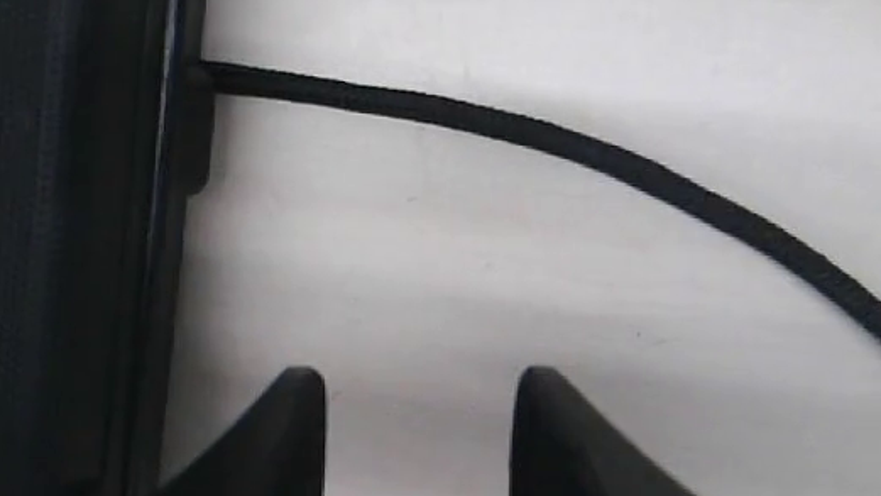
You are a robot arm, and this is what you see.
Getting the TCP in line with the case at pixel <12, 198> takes 3 inches to the left and 1 inch up.
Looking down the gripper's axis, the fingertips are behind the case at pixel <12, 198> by 2 inches.
